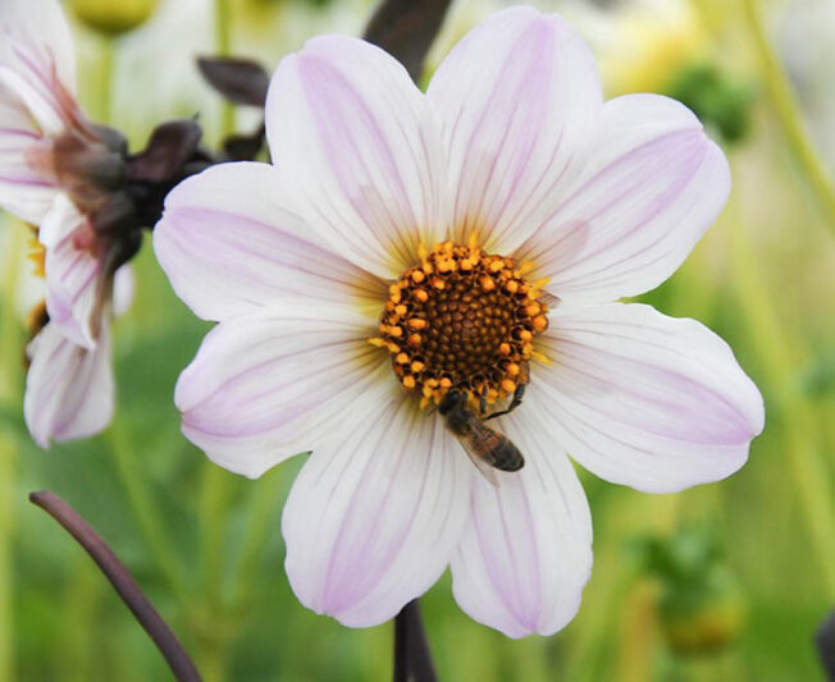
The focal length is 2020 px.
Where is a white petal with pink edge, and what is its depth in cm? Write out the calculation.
Position in the image: (514, 120)
Edges: (493, 248), (532, 8)
Apparent size = sqrt((532 - 493)**2 + (248 - 8)**2) = 243 px
Actual size ~ 2.9 cm
Depth = focal length * actual size / apparent size = 2020 * 2.9 / 243 = 24.1 cm
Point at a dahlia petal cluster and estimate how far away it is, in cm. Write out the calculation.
Position in the image: (400, 325)
Edges: (461, 607), (477, 28)
Apparent size = sqrt((477 - 461)**2 + (607 - 28)**2) = 579 px
Actual size ~ 7.0 cm
Depth = focal length * actual size / apparent size = 2020 * 7.0 / 579 = 24.4 cm
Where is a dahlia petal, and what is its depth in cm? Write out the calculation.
Position in the image: (359, 151)
Edges: (310, 41), (405, 266)
Apparent size = sqrt((405 - 310)**2 + (266 - 41)**2) = 244 px
Actual size ~ 2.9 cm
Depth = focal length * actual size / apparent size = 2020 * 2.9 / 244 = 24.0 cm
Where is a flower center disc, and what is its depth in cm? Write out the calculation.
Position in the image: (462, 324)
Edges: (392, 355), (543, 284)
Apparent size = sqrt((543 - 392)**2 + (355 - 284)**2) = 167 px
Actual size ~ 2.1 cm
Depth = focal length * actual size / apparent size = 2020 * 2.1 / 167 = 25.4 cm
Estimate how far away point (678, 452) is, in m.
0.240
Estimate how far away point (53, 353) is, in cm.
25.9
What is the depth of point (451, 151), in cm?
24.7
